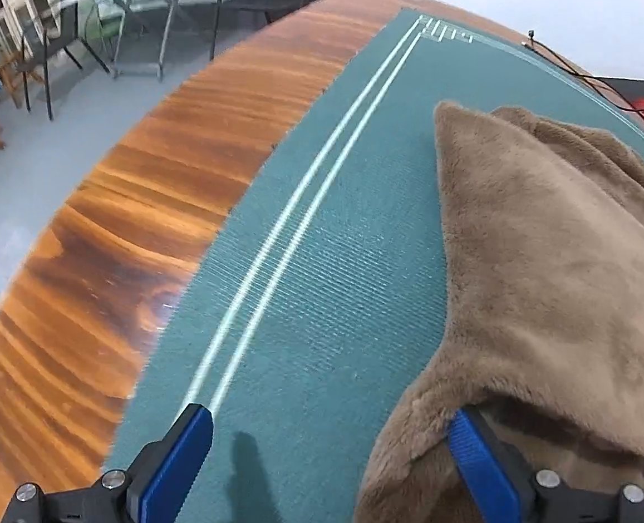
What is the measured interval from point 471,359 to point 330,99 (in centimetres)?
22.8

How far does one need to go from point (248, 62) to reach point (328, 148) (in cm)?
16.1

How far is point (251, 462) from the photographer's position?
13.3cm

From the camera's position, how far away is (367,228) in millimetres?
197

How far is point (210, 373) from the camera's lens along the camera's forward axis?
0.501 feet

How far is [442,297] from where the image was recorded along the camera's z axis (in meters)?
0.177

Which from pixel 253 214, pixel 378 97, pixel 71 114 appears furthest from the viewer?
pixel 71 114

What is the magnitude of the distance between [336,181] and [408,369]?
12.4 cm

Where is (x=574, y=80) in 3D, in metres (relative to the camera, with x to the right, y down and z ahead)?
(0.394, -0.314, 0.380)

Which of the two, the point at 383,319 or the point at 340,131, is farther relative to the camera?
the point at 340,131

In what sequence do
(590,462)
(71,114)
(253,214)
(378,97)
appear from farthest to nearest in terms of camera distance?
(71,114), (378,97), (253,214), (590,462)

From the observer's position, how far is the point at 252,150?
22.9cm

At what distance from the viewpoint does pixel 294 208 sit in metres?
0.202

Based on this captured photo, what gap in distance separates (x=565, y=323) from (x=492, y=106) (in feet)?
0.823

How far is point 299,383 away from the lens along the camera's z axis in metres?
0.152

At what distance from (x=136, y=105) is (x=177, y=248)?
1819mm

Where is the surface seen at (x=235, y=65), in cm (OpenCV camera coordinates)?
(-8.5, -19.9, 29.5)

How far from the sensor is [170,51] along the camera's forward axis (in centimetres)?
182.2

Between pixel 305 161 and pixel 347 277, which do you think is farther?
pixel 305 161

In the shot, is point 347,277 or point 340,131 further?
point 340,131

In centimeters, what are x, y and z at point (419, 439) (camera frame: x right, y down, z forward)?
(3.7, 6.6, 11.2)

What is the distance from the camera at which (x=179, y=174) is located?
0.710ft

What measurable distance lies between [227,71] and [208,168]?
5.63 inches
